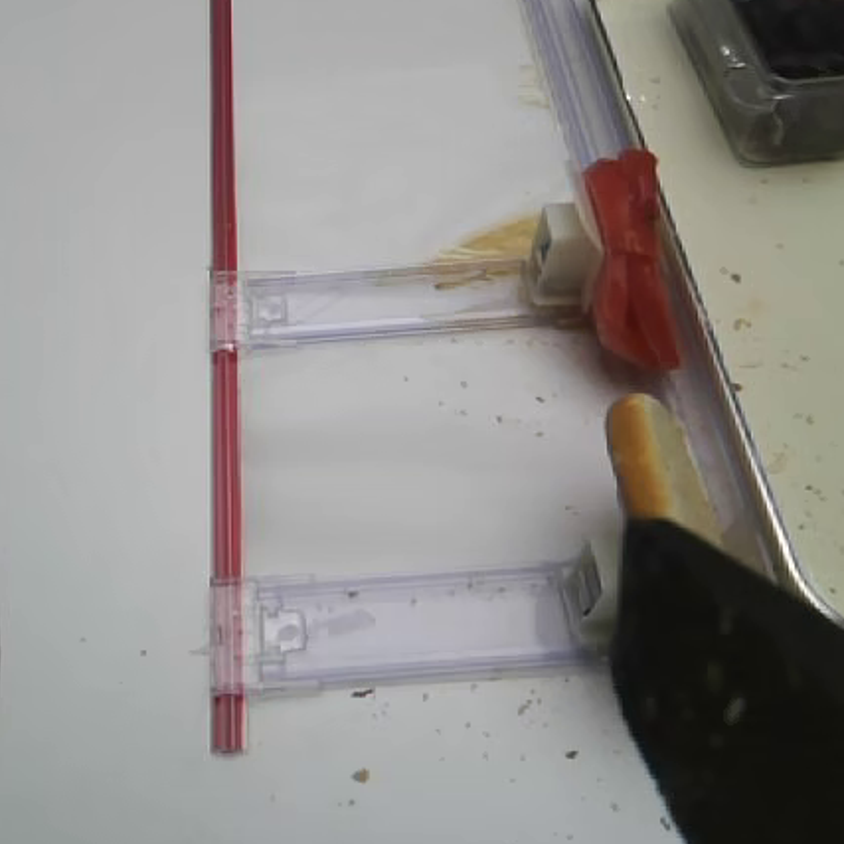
Q: What's the distance between the gripper's fingertips and the white tray at x=807, y=263? Measure in millimetres. Format: JSON
A: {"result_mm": 358}
Q: How far away is the tomato slice at x=633, y=303 from the hand's fingertips? Measure in millimetres. Format: JSON
A: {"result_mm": 263}
Q: On which side, left or right, of the fingers is the red strip at x=228, y=510? Format: JSON
A: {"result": "left"}
Q: From this vantage point, how far off is the red strip at x=228, y=510? Measure in millimetres. Format: JSON
A: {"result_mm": 360}
